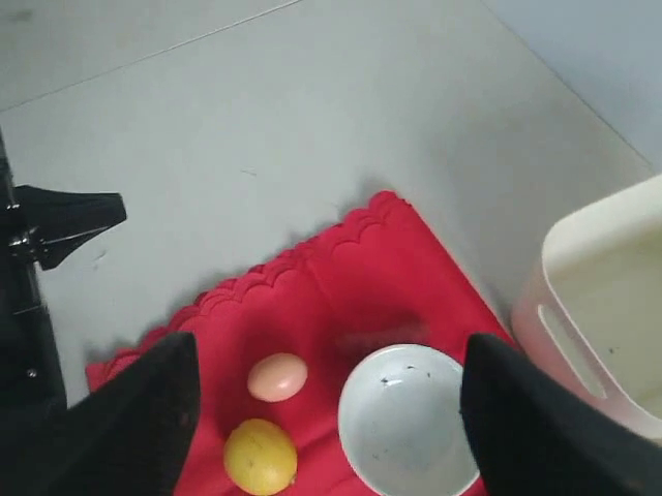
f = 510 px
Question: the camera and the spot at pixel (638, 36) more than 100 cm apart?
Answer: No.

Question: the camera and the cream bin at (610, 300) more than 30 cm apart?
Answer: Yes.

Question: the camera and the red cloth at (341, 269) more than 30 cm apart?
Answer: Yes.

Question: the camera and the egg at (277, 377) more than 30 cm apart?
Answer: Yes.

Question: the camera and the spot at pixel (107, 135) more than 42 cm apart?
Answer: Yes.

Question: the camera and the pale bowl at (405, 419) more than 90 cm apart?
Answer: No.

